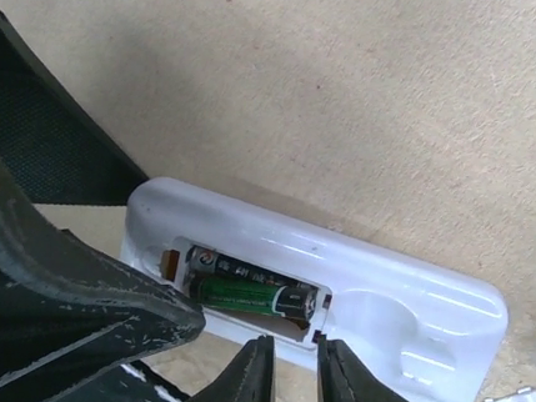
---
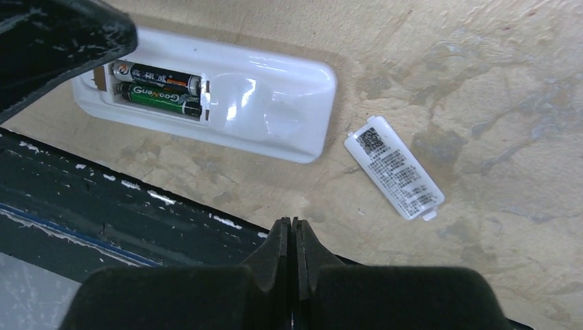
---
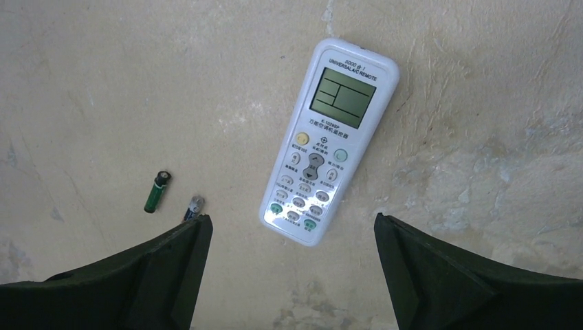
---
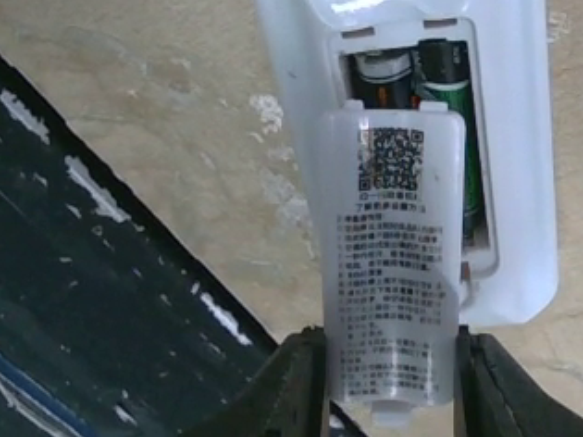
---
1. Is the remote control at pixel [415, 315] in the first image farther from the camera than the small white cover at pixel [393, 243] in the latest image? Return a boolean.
true
